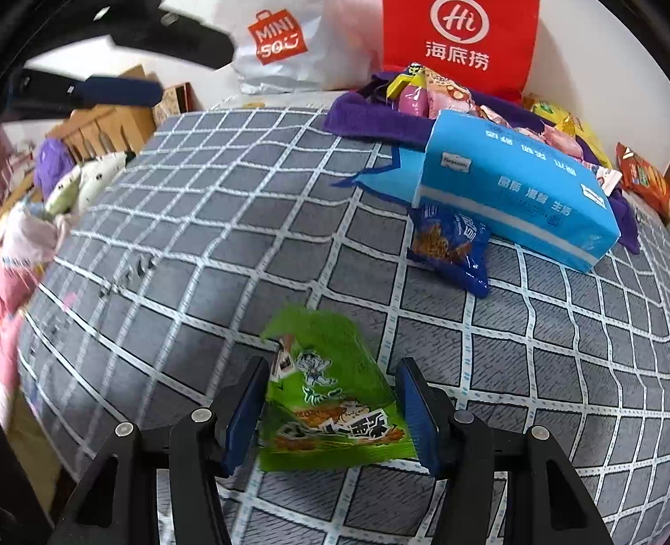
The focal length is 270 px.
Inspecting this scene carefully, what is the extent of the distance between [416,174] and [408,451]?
20.6 centimetres

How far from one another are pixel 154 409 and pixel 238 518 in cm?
7.6

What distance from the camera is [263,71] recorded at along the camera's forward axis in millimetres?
363

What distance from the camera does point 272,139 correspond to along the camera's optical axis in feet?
0.867

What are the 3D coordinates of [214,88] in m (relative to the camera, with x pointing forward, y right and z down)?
(0.580, -0.325, -0.513)

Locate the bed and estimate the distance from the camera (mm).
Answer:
[194,257], 171 mm

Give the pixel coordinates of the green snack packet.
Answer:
(327, 390)

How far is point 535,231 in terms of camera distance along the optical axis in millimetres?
153

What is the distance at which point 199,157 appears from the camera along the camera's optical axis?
0.266m

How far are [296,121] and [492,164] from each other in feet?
0.758

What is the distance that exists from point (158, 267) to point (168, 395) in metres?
0.093

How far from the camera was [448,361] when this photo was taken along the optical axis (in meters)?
0.123

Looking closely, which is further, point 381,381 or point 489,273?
point 489,273

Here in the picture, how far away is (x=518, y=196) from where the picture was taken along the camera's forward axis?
14.2cm

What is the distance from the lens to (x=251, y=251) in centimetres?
17.1

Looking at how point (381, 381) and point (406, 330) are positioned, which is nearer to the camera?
point (381, 381)

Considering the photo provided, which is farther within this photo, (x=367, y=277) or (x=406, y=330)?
(x=367, y=277)

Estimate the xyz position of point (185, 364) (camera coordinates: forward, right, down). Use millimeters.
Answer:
(131, -83, 50)

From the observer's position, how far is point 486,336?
0.130 m
